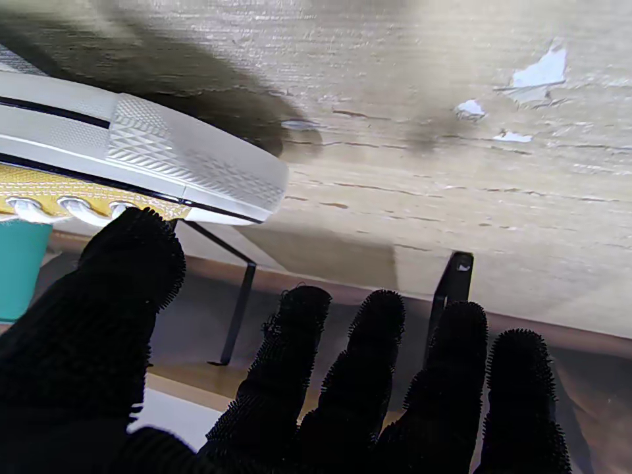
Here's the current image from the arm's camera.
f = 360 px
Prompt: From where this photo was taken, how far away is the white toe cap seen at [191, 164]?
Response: The white toe cap seen at [191, 164] sits about 5.2 inches away.

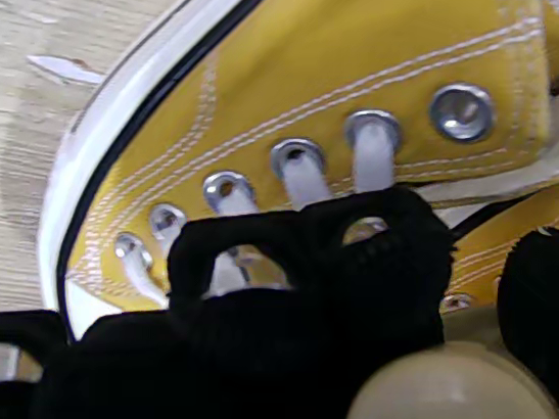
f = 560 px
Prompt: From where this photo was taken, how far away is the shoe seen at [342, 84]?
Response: The shoe seen at [342, 84] sits about 4.1 inches away.

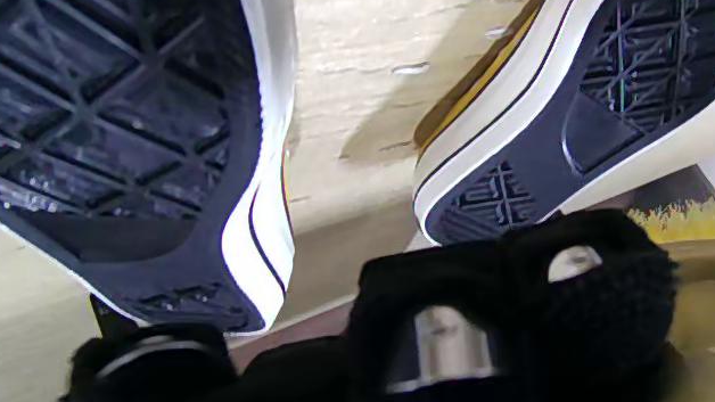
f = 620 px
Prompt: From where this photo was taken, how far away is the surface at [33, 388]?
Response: The surface at [33, 388] sits about 16.9 inches away.

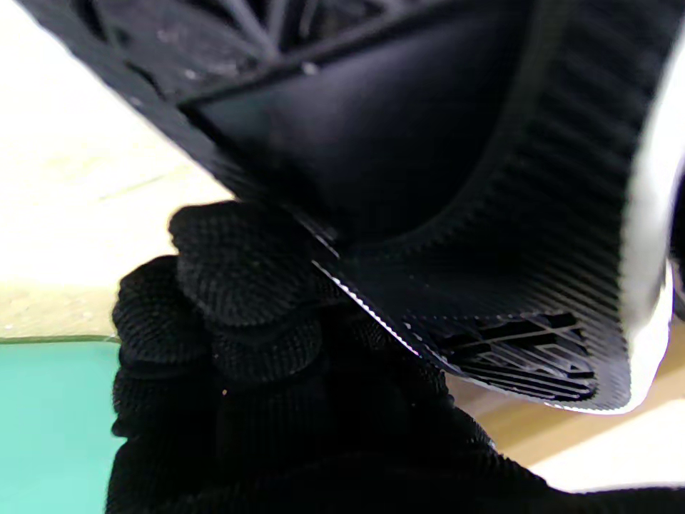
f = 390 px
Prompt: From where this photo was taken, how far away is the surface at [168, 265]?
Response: The surface at [168, 265] sits about 3.3 inches away.

